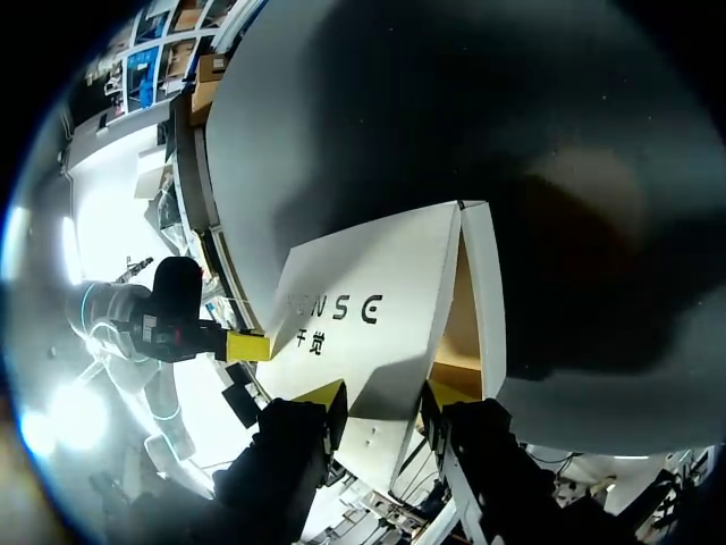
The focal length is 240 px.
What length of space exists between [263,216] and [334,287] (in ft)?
0.88

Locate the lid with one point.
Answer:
[374, 308]

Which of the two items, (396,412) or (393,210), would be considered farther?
(393,210)

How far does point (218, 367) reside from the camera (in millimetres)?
2545

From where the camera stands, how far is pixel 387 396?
11.6cm

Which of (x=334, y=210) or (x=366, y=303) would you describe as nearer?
(x=366, y=303)

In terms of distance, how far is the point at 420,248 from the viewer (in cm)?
12.3

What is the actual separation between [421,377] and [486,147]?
0.14 meters

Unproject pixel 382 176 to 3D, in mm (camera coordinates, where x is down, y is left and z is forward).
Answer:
(-92, -2, 178)

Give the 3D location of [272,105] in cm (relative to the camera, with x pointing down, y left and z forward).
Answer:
(-25.1, 14.5, 22.6)

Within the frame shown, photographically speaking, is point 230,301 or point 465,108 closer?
point 465,108

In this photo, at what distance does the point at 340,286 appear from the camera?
17.2 cm

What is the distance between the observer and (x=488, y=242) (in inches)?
5.01

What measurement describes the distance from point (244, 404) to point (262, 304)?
294.6 centimetres

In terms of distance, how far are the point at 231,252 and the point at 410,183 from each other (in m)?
0.64

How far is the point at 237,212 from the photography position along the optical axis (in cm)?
44.4

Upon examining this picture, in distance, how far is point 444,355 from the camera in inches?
8.41

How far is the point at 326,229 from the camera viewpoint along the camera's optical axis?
10.05 inches
